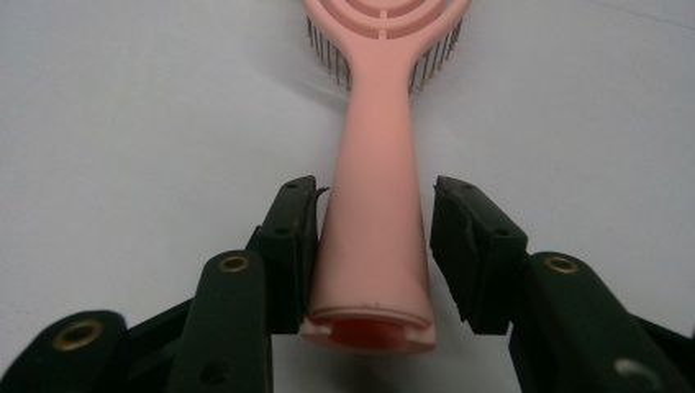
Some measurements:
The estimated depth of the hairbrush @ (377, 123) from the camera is 3.8 in.
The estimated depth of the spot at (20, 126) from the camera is 5.6 in.
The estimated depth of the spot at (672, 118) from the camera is 6.1 in.
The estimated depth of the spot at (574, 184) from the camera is 5.3 in.
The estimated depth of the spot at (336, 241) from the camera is 3.1 in.
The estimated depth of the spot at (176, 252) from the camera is 4.6 in.
